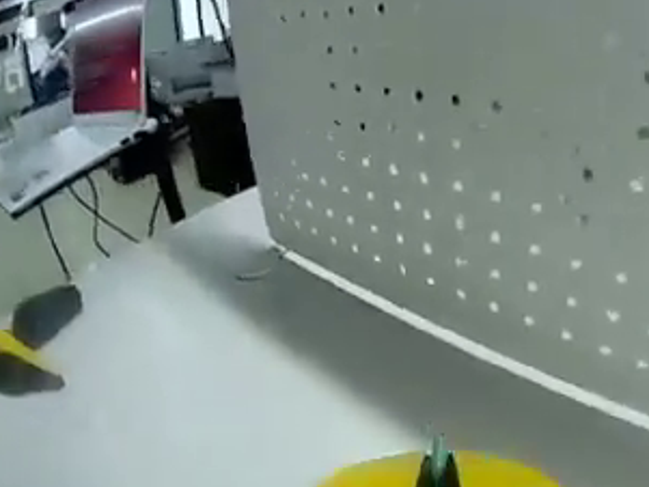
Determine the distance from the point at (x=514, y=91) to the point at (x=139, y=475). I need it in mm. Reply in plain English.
Roughly 326mm.
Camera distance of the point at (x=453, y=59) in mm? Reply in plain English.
222mm.
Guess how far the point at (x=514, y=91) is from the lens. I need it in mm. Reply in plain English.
202mm.
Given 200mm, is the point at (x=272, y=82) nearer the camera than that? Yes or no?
no
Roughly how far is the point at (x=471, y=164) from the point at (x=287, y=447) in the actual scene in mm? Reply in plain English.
My estimate is 207mm.
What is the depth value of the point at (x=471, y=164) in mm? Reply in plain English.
Roughly 243mm from the viewpoint.
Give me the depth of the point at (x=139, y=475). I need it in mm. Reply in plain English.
Roughly 262mm from the viewpoint.
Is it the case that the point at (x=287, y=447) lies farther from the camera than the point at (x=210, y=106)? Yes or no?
no
